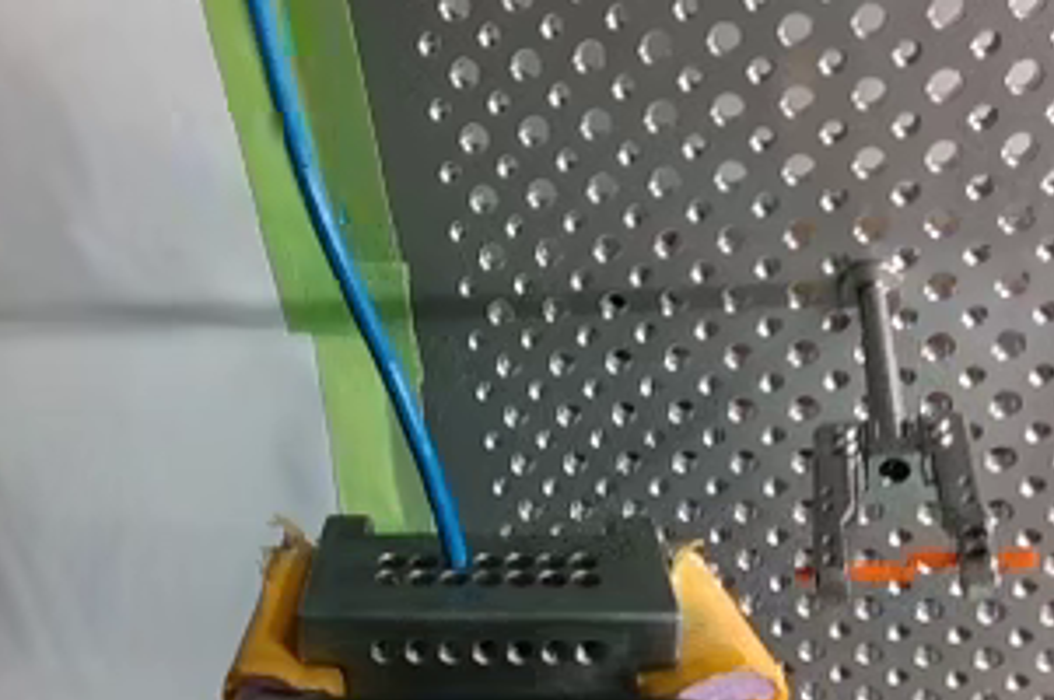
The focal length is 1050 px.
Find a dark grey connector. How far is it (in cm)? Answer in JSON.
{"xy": [488, 586], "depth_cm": 12.5}
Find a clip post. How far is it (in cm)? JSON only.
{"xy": [880, 355], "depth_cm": 27.7}
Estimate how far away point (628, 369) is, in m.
0.366
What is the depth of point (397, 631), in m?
0.119
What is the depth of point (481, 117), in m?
0.339
